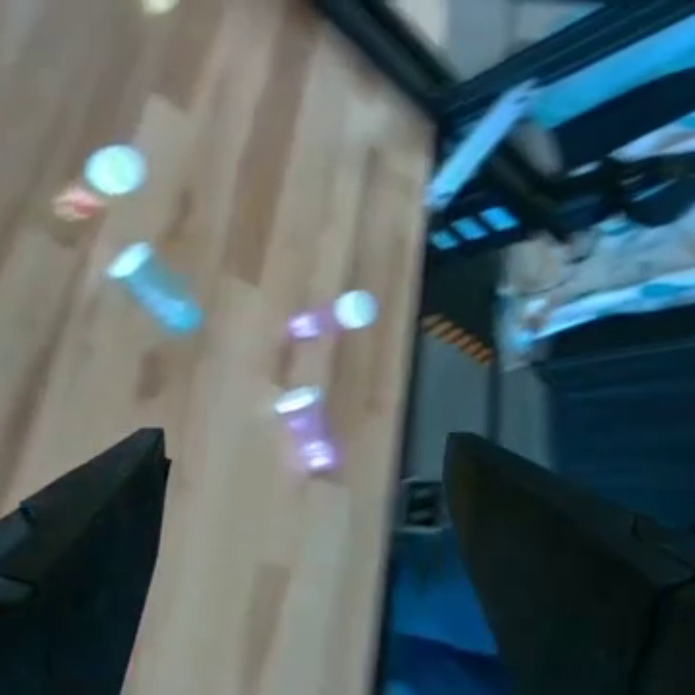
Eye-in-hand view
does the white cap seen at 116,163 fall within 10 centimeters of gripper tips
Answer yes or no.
No.
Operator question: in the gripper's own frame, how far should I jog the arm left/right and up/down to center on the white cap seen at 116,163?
Left 9.1 centimeters, up 3.6 centimeters.
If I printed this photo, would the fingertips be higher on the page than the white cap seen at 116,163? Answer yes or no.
No.
